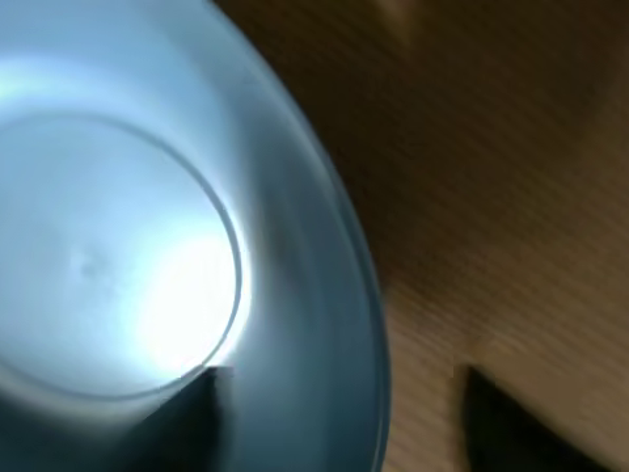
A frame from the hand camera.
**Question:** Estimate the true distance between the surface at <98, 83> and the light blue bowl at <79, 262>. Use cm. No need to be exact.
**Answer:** Measured point to point, the surface at <98, 83> and the light blue bowl at <79, 262> are 6 cm apart.

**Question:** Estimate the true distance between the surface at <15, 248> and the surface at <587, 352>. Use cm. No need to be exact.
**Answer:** Measured point to point, the surface at <15, 248> and the surface at <587, 352> are 19 cm apart.

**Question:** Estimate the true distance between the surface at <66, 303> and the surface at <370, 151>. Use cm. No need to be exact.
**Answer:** Measured point to point, the surface at <66, 303> and the surface at <370, 151> are 11 cm apart.

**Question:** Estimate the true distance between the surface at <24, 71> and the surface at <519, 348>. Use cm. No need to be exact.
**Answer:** Measured point to point, the surface at <24, 71> and the surface at <519, 348> are 17 cm apart.

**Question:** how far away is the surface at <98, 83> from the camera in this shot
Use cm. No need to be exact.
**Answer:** Along the camera's viewing axis, the surface at <98, 83> is 12 cm out.

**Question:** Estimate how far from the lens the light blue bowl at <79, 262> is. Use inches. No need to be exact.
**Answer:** Relative to the camera, the light blue bowl at <79, 262> sits at a depth of 5 in.

